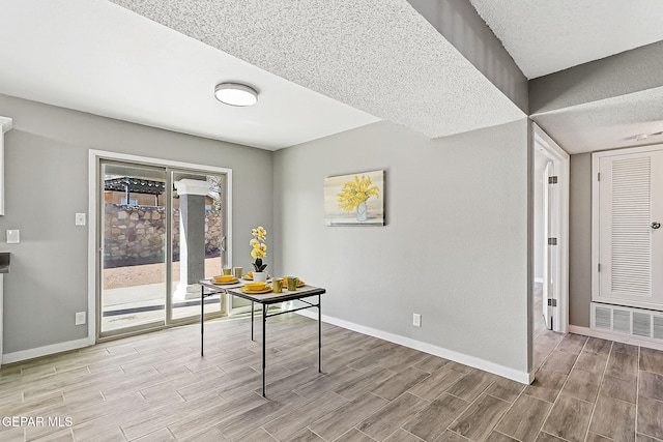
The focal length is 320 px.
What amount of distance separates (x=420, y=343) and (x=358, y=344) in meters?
0.63

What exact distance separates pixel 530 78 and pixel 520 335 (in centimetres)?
207

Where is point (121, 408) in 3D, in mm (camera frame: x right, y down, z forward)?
(-1447, 1293, 2217)

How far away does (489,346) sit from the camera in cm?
280

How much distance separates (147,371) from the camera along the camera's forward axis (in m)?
2.79

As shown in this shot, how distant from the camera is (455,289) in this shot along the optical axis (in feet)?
9.95

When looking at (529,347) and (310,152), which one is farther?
(310,152)

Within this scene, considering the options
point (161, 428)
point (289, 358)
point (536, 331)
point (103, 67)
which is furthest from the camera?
point (536, 331)

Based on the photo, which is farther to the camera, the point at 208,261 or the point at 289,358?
the point at 208,261

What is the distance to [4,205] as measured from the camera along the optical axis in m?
2.91

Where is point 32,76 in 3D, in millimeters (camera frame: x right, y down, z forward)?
(-2388, -1159, 2568)

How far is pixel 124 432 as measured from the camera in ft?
6.41

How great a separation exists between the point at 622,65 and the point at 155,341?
15.5 feet

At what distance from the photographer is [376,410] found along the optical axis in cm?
221

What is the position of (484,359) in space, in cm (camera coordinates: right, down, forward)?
(134, 122, 282)

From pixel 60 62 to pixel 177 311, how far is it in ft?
9.46

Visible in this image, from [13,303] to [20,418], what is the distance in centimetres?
137

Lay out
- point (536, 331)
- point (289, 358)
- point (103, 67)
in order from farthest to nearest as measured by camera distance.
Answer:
point (536, 331) → point (289, 358) → point (103, 67)

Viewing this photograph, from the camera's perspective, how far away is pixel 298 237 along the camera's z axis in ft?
15.3

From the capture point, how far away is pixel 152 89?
280 cm

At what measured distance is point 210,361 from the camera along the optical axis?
9.71 ft

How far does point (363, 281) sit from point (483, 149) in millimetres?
1926

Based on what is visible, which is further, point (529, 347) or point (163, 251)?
point (163, 251)
